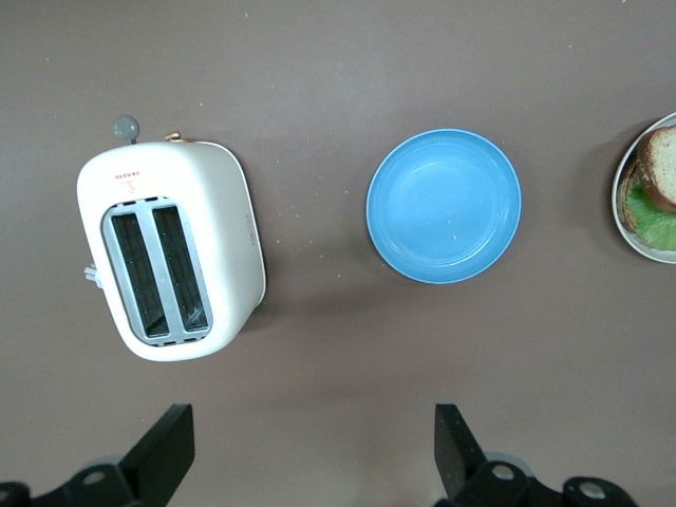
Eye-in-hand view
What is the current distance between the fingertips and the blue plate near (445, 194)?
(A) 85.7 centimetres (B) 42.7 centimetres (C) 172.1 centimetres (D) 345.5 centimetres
(B)
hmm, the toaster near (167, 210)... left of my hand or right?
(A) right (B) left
(B)
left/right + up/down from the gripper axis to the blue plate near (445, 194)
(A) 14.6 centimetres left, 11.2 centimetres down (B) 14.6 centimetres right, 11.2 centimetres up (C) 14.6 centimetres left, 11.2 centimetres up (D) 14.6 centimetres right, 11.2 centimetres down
(B)
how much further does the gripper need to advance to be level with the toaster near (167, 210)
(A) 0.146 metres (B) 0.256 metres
(B)
